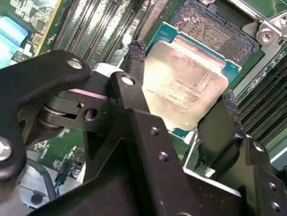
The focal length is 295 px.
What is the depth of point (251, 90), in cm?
18.9
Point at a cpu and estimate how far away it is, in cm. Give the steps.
Pixel: (185, 81)
Edge pixels: (144, 60), (214, 103)
Span in pixels = sqrt((214 - 144)**2 + (103 - 60)**2) = 82 px
Actual span ~ 4.2 cm
Distance = focal length * actual span / span in pixels = 295 * 4.2 / 82 = 15.1 cm
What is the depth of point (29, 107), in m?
0.08
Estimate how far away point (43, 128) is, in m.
0.10
